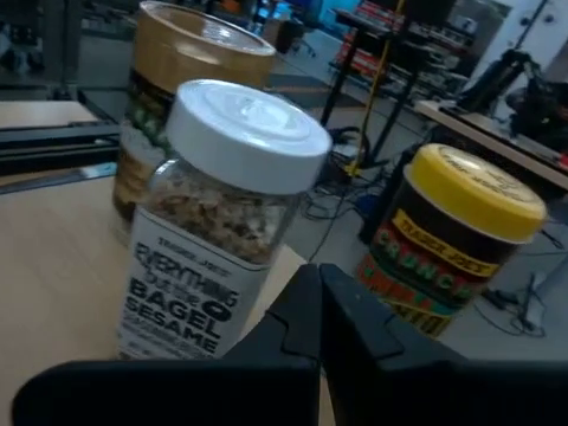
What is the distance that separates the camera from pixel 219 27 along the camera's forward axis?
6.91 inches

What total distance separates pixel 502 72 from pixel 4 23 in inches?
114.30

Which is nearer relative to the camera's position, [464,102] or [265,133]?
[265,133]

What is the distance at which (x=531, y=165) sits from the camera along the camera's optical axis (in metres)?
1.852

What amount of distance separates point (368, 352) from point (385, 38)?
2.642 metres

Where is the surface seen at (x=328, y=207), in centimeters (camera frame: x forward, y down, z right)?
(226.9, -3.1, 26.1)

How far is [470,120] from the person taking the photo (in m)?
2.190

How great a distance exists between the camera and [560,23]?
3.404m

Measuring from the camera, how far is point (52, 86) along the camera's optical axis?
224.3cm

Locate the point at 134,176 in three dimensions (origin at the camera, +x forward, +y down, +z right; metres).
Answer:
(0.174, -0.016, -0.068)

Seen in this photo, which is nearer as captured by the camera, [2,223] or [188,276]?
[188,276]

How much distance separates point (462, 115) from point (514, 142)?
33.3cm

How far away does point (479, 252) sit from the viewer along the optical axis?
12.6 cm

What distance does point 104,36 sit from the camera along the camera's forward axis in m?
2.643

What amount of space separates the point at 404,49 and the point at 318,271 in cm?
257.2

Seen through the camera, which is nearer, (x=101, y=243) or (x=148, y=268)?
(x=148, y=268)

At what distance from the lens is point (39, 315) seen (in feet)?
0.493
